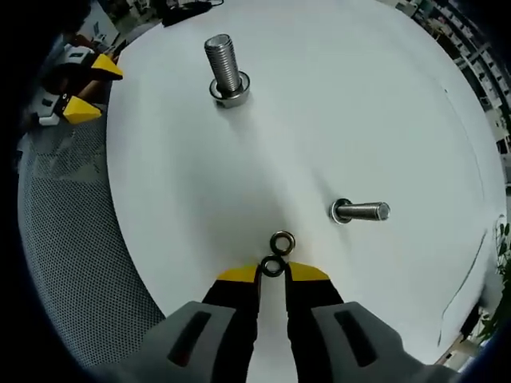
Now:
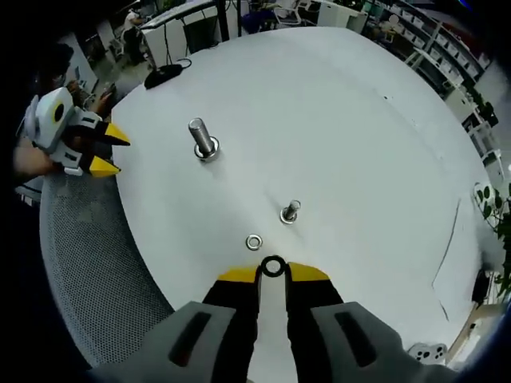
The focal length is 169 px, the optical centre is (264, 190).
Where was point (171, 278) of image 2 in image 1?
[157, 269]
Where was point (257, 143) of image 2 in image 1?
[307, 93]
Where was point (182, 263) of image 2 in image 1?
[172, 254]
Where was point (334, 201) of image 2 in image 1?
[398, 201]
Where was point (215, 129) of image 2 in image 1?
[247, 66]
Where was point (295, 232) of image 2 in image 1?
[343, 236]
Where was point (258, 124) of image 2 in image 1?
[309, 70]
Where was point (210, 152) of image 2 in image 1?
[234, 91]
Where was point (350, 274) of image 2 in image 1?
[387, 297]
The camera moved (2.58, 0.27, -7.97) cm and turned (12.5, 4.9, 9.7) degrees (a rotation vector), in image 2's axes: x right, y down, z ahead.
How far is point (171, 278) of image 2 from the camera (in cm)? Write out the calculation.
In image 1: (157, 269)
Lens distortion: too large to triangulate
Estimated depth ~ 17.6 cm
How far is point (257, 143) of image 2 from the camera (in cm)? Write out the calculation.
In image 1: (307, 93)
Lens distortion: too large to triangulate
Estimated depth ~ 24.0 cm
